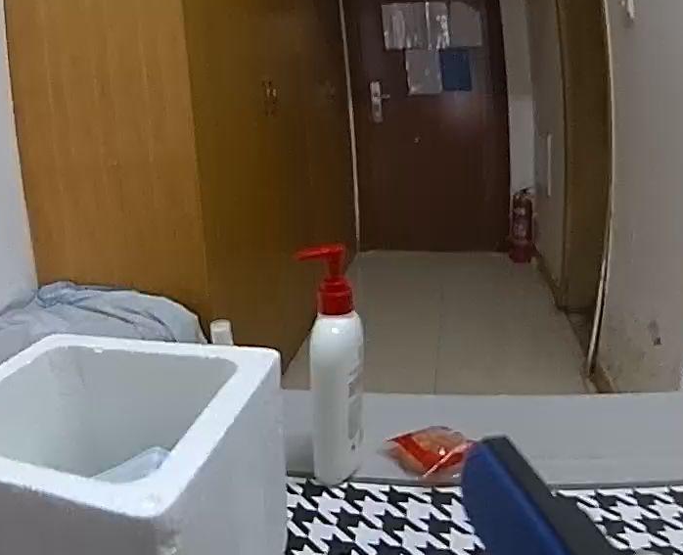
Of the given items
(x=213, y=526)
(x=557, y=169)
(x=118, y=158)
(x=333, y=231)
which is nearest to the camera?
(x=213, y=526)

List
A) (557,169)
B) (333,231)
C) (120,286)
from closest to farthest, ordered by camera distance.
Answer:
1. (120,286)
2. (557,169)
3. (333,231)

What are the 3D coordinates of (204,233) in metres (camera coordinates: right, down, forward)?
(-0.365, -0.118, 1.579)

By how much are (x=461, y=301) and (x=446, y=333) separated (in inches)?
17.15

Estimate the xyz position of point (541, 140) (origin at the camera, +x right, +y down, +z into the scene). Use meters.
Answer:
(1.224, -0.794, 3.398)

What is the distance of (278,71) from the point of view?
2.27 m

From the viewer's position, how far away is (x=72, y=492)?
0.22 metres

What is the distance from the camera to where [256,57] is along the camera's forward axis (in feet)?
6.54

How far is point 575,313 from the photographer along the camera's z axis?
111.90 inches

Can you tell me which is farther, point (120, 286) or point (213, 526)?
point (120, 286)

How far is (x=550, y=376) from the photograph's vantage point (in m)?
2.27

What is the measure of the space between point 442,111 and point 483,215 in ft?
2.41

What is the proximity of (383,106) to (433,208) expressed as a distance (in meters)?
0.75

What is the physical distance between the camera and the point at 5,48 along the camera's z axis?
147.8cm

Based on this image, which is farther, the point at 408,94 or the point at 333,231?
the point at 408,94

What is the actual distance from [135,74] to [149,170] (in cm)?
26.6

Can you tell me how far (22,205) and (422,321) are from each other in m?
1.91

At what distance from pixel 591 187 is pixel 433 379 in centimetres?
121.1

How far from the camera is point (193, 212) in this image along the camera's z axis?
5.102ft

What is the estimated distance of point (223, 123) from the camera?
1688 millimetres

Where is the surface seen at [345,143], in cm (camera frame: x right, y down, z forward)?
(4.3, -85.2, 379.1)

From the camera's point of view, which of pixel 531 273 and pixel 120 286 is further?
pixel 531 273

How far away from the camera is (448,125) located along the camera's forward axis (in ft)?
12.51
